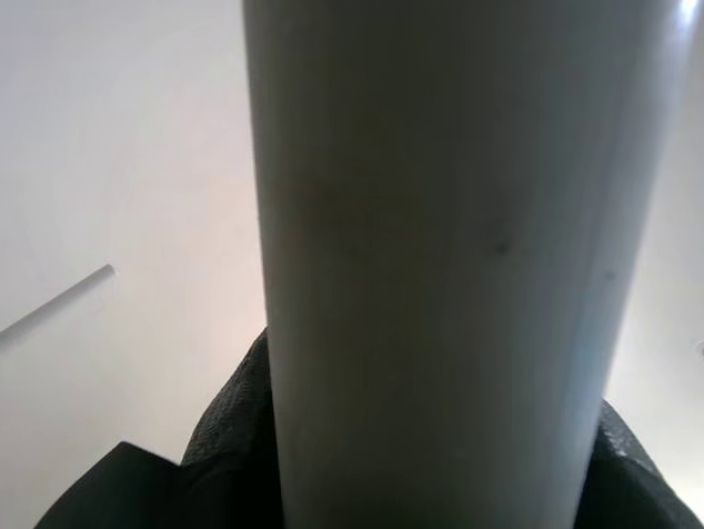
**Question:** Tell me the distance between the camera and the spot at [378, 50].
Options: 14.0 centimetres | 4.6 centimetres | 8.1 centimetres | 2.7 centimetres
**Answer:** 4.6 centimetres

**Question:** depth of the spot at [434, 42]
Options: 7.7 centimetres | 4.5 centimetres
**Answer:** 4.5 centimetres

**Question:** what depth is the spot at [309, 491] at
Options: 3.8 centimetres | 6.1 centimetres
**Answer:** 6.1 centimetres

